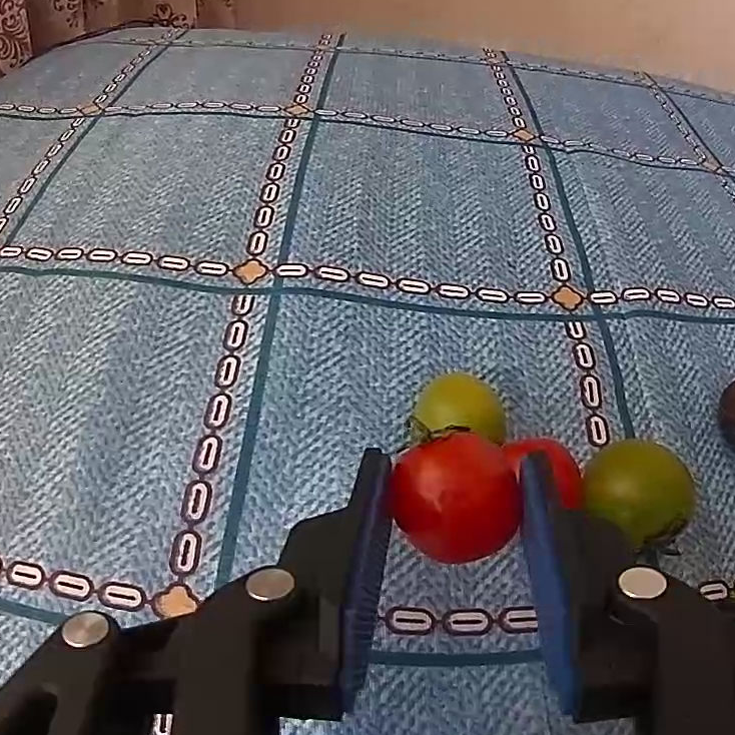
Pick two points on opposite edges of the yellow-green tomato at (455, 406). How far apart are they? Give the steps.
Actual span ~ 2.7 cm
Opposite edges: (413, 405), (503, 409)
Apparent span = sqrt((503 - 413)**2 + (409 - 405)**2) = 90 px
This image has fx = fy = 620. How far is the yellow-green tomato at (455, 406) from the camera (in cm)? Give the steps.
Depth = focal length * actual span / apparent span = 620 * 2.7 / 90 = 18.6 cm
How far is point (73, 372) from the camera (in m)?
0.183
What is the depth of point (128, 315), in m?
0.205
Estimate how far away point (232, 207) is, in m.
0.256
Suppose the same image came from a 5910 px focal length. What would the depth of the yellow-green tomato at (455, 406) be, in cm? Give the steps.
Depth = focal length * actual span / apparent span = 5910 * 2.7 / 90 = 177.3 cm
